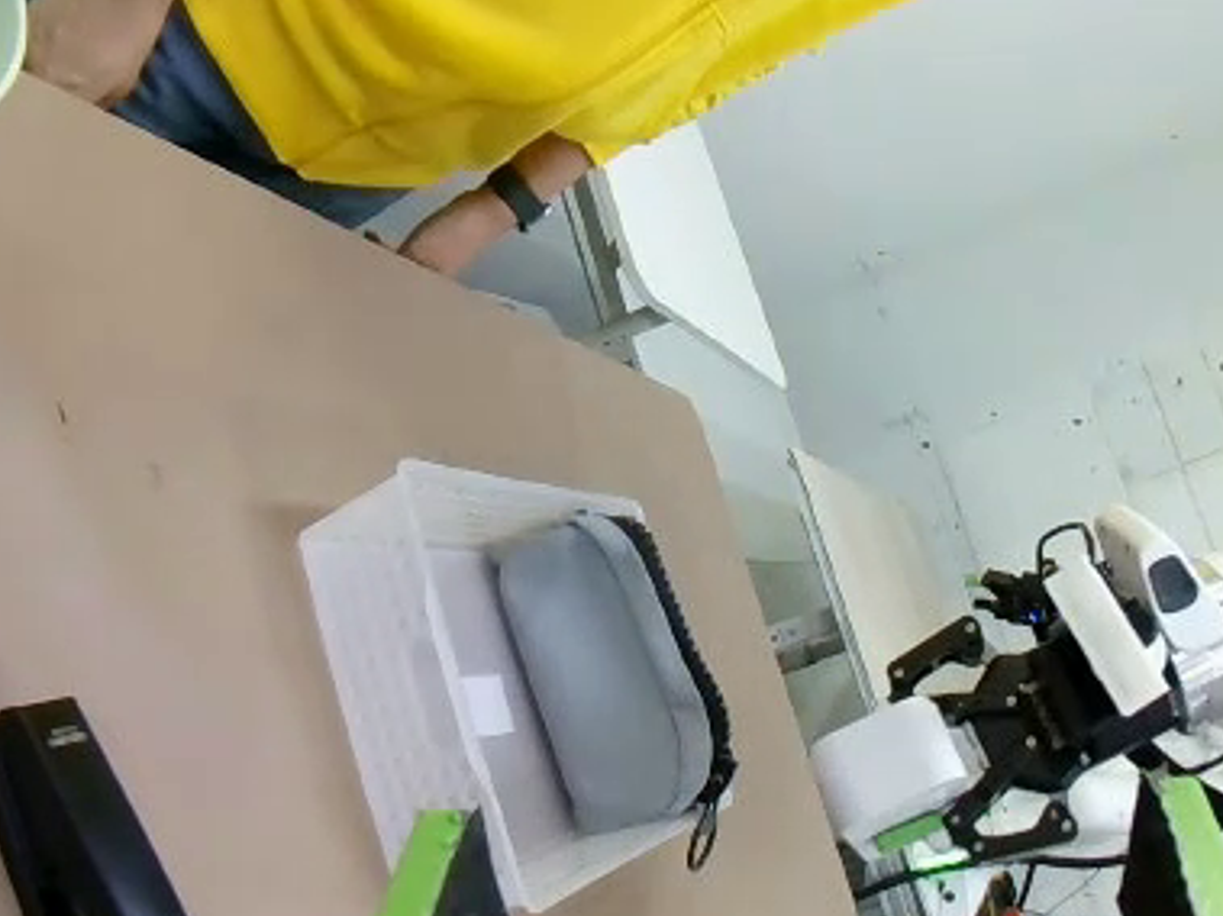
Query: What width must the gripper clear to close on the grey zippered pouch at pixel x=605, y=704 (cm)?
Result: 10.7 cm
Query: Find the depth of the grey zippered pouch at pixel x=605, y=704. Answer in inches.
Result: 26.5 in
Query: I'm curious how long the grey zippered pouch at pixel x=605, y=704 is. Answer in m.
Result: 0.188 m
